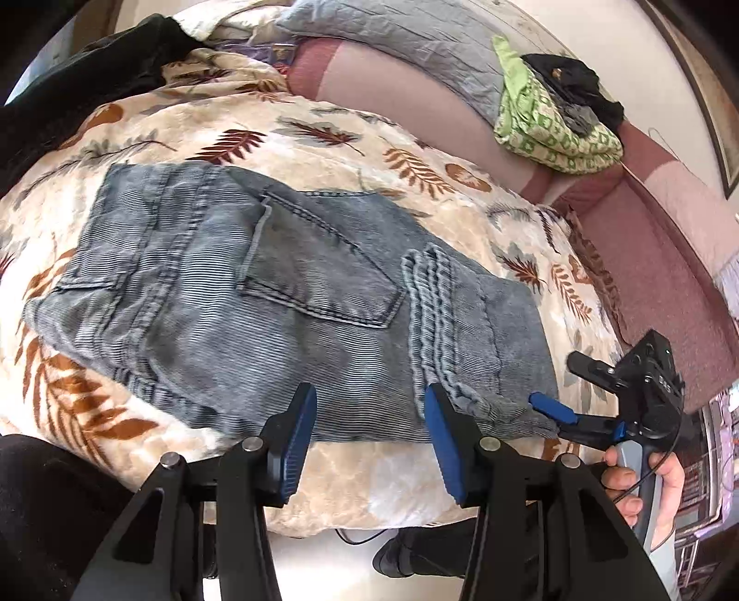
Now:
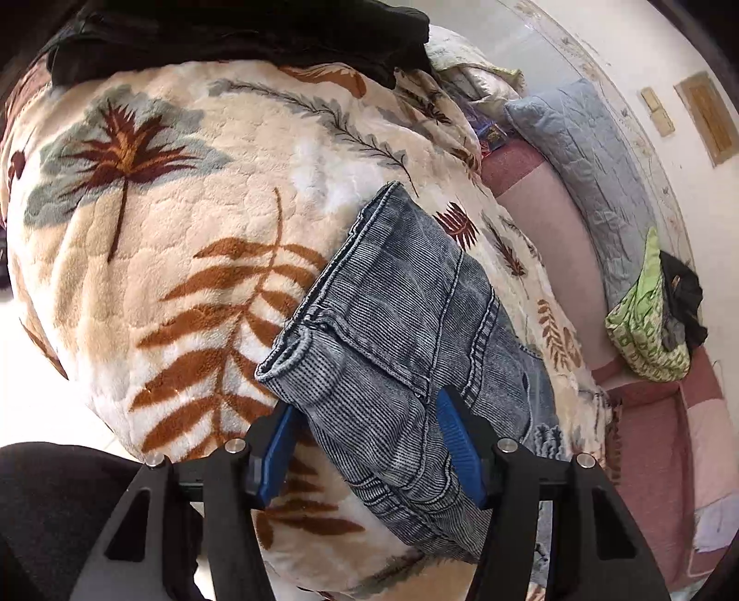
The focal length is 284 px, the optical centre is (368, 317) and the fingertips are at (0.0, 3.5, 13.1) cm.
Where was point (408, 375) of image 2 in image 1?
[102, 279]
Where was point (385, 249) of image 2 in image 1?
[102, 213]
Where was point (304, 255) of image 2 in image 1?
[66, 256]
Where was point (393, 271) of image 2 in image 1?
[103, 223]
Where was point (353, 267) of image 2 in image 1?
[83, 240]
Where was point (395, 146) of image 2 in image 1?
[147, 131]
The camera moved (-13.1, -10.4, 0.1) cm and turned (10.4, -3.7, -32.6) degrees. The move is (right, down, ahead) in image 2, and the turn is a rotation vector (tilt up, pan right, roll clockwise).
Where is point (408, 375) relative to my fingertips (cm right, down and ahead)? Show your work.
Match in image 1: (102, 279)
Lens distortion: too large to triangulate
Estimated depth ≈ 13.1 cm
Right of the camera = (x - centre x) · depth / focal length = (408 - 368) · 13.1 / 284 = 1.8 cm
Down from the camera = (y - centre y) · depth / focal length = (375 - 317) · 13.1 / 284 = 2.7 cm
Offset = (right, down, depth) - fingertips = (1.8, 2.7, 13.1) - (0.0, 3.5, 13.1) = (1.8, -0.8, 0.0) cm
Between the fingers? yes
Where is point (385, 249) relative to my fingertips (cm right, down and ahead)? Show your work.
Match in image 1: (102, 213)
Lens distortion: too large to triangulate
Estimated depth ≈ 15.9 cm
Right of the camera = (x - centre x) · depth / focal length = (385 - 368) · 15.9 / 284 = 1.0 cm
Down from the camera = (y - centre y) · depth / focal length = (249 - 317) · 15.9 / 284 = -3.8 cm
Offset = (right, down, depth) - fingertips = (1.0, -3.8, 15.9) - (0.0, 3.5, 13.1) = (1.0, -7.3, 2.8) cm
Between the fingers? no
